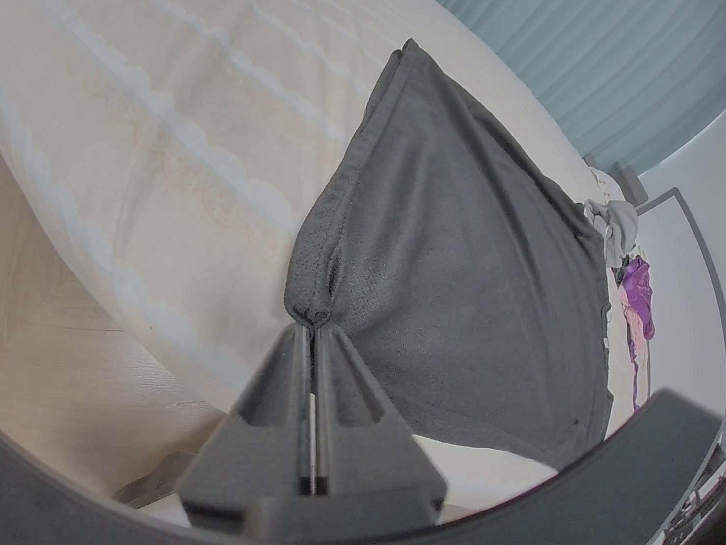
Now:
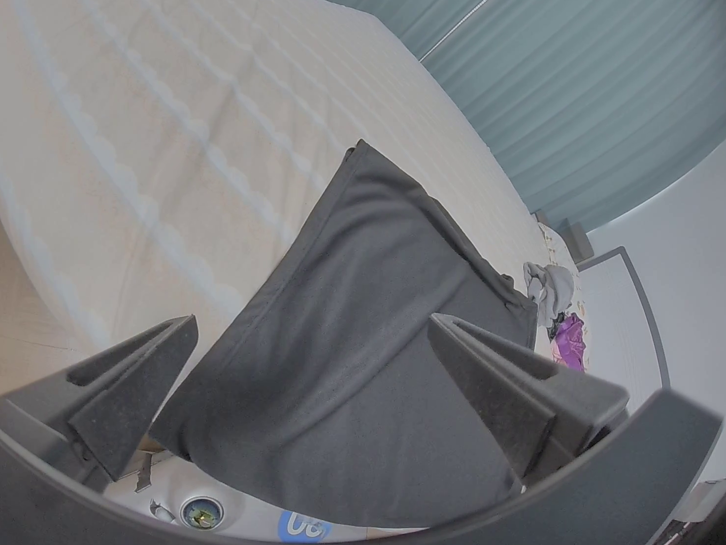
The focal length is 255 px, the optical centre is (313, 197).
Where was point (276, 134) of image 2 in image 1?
[304, 42]
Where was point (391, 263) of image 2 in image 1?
[458, 172]
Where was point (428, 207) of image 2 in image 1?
[486, 118]
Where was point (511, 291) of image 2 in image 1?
[582, 219]
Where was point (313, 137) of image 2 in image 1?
[346, 48]
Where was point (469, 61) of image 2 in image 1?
[493, 1]
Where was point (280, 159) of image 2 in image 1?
[313, 62]
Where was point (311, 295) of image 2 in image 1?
[373, 196]
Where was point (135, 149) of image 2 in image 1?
[147, 53]
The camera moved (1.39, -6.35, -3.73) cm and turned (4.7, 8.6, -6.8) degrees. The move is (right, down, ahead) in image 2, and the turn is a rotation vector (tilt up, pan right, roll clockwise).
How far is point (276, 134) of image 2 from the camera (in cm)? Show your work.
Match in image 1: (304, 42)
Lens distortion: too large to triangulate
Depth ≈ 26.7 cm
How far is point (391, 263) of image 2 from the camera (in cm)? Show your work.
Match in image 1: (458, 172)
Lens distortion: too large to triangulate
Depth ≈ 26.9 cm
